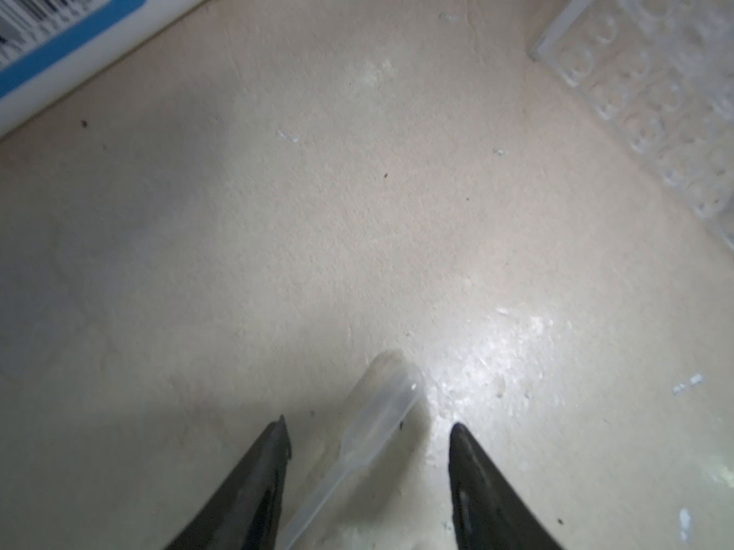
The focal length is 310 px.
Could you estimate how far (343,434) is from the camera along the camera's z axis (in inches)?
4.15

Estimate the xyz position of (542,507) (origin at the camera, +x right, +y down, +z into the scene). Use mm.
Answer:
(64, 79, 114)

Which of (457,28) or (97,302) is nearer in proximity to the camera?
(97,302)

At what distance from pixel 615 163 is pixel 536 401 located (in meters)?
0.096

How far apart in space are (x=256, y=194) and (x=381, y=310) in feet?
0.187

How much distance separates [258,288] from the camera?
0.103 m

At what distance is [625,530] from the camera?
0.389 feet

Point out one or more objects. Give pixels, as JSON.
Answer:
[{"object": "thin clear pipette", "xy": [388, 400]}, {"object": "clear plastic rack", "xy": [689, 109]}]

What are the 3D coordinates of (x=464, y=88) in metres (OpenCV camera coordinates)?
(0.038, -0.068, 0.118)

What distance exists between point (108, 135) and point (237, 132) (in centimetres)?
4.0

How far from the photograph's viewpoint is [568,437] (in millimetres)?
117

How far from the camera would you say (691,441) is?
0.124m

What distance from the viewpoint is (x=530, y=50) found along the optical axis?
12.3 cm

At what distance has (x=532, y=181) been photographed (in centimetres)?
12.0

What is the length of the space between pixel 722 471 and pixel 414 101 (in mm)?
184

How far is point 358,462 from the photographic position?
0.106 metres
